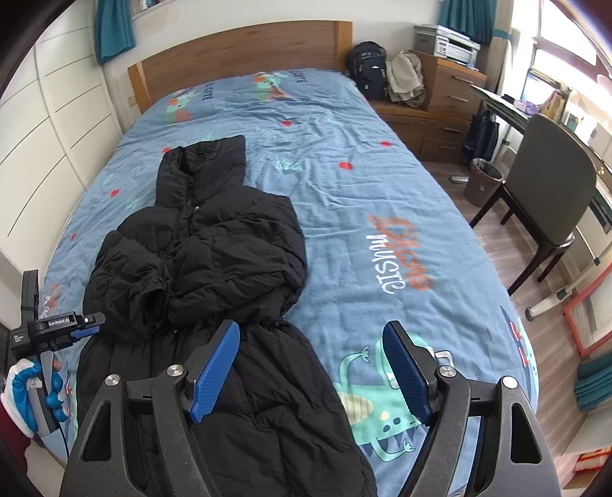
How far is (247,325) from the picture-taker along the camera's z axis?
0.352 m

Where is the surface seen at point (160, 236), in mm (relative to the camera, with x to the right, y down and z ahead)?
(-359, -57, 477)

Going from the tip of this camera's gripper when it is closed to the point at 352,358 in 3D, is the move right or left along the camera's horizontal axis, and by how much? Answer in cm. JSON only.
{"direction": "right", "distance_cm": 6.8}

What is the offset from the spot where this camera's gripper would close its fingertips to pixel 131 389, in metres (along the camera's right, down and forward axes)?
(-0.068, 0.011, -0.071)

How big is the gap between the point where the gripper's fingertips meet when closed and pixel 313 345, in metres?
0.268

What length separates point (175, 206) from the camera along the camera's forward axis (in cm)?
52.0

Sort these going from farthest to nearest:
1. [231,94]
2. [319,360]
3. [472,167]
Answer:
[472,167] → [231,94] → [319,360]

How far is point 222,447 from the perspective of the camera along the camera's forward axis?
228 mm

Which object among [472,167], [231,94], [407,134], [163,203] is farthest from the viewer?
[407,134]

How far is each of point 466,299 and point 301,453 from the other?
0.412 metres

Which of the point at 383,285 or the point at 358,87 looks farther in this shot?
the point at 358,87

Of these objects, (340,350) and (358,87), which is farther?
(358,87)

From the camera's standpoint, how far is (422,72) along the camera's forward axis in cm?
107.8

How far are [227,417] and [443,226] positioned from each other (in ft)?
1.973

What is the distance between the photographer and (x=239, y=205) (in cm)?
48.6

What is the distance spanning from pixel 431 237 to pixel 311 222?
285 mm

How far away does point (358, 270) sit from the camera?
0.459 metres

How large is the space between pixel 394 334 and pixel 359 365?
11.68 inches

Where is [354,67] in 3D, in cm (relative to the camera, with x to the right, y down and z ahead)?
(28.0, -124.2, 111.9)

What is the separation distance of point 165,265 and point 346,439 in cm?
42.3

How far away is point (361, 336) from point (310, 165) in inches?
19.92

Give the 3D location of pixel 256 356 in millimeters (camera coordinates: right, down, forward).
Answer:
(-80, 141, 319)

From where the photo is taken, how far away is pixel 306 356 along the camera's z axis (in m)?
0.330

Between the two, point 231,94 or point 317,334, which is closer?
point 317,334

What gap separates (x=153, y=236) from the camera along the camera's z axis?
0.474 meters

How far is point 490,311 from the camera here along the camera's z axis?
0.384 m

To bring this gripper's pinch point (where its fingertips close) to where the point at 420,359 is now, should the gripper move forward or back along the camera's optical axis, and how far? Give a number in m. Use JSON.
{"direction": "back", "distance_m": 0.051}
